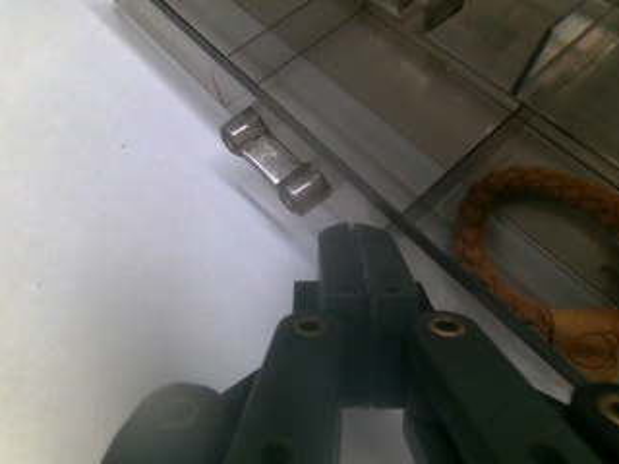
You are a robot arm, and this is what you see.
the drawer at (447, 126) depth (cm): 12.3
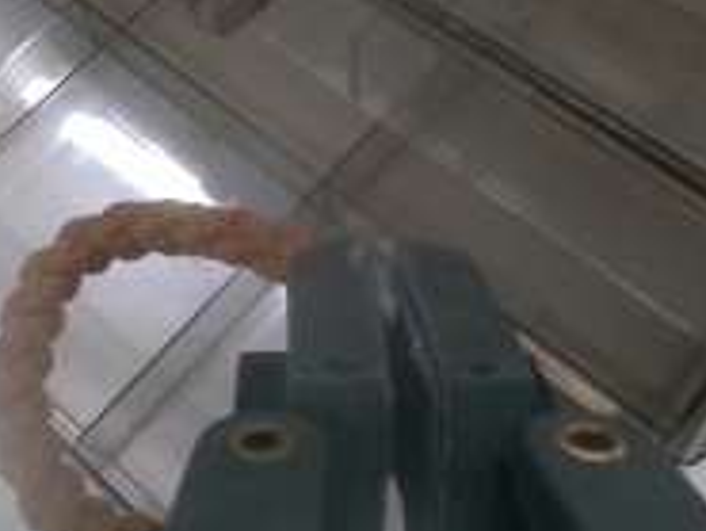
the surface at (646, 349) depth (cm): 15.9
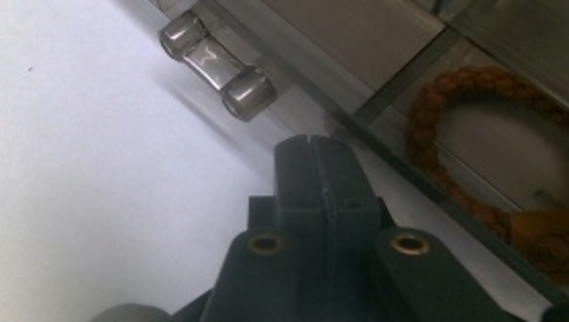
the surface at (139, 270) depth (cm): 11.2
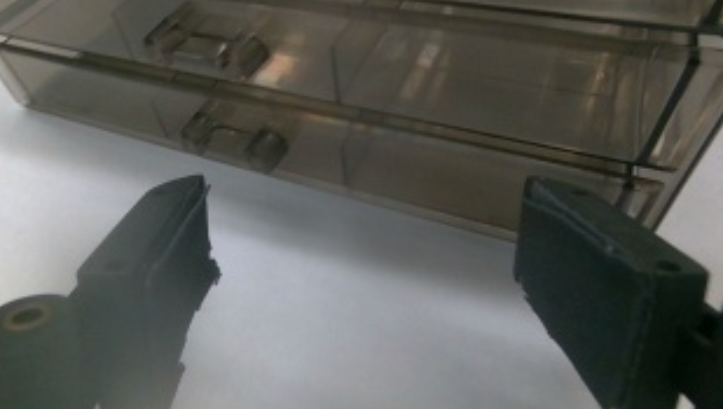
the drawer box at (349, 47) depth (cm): 11.9
